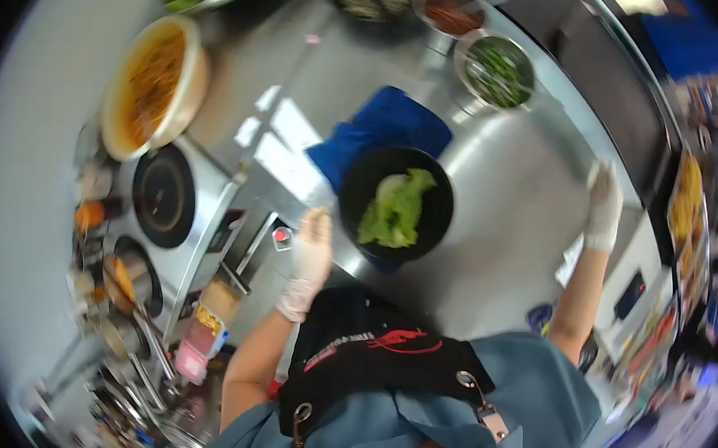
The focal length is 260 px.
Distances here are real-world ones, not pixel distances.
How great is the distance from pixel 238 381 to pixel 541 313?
2.193 ft

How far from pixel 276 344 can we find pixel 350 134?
379mm

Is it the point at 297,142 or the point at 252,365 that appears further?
the point at 297,142

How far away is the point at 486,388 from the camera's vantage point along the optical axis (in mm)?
213

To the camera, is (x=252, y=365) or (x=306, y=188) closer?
(x=252, y=365)

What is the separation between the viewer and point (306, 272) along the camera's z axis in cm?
36.7

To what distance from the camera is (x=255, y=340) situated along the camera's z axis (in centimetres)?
34.6

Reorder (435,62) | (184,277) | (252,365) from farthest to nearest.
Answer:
(184,277)
(435,62)
(252,365)

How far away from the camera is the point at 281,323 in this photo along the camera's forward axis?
0.36 m

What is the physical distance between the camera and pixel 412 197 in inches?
16.62

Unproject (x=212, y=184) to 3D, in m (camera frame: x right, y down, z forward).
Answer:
(-0.327, -0.088, 0.512)

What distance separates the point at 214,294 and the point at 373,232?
90.0 cm

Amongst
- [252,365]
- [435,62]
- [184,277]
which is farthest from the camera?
[184,277]

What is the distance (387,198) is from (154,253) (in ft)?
2.13

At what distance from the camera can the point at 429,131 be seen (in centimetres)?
46.2

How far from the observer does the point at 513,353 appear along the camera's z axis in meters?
0.25

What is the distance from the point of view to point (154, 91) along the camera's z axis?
0.44 m

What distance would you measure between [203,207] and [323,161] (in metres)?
0.31

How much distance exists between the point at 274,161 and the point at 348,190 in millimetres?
164

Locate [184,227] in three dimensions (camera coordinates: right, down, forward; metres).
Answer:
(-0.429, 0.007, 0.538)

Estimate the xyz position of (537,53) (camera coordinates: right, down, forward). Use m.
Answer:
(0.343, -0.337, 0.336)

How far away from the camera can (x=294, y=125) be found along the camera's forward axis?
0.48 m

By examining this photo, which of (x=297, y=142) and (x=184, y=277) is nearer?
(x=297, y=142)
